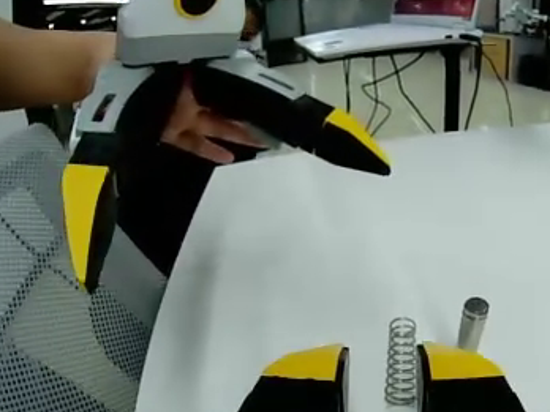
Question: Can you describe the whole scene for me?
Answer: A white table fills much of the view, with a coiled spring and a small shiny cylinder standing near your black and yellow fingertips. At the upper left, a person's arm is by a second gripper with yellow and black tips, above a grey mesh chair. Behind the table there is another desk with cables hanging beneath it.

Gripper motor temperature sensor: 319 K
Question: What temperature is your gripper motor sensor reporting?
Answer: The gripper motor temperature sensor reads 319 K.

Question: depth from camera for the point seen at (473, 321)
Answer: approximately 11.6 cm

Question: Distance of the spring seen at (399, 362) from the lens?
Answer: approximately 15.5 cm

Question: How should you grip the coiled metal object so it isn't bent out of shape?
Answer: Gently, with light pressure.

Question: Let me check the distance from the point seen at (473, 321) to the spring seen at (399, 362).
Answer: approximately 5.6 cm

Question: The point at (539, 106) — depth?
Answer: approximately 289.3 cm

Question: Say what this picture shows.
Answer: A gripper with yellow and black fingertips is over a white table holding a metal spring and a small metal cylinder, with another similar gripper at the upper left.

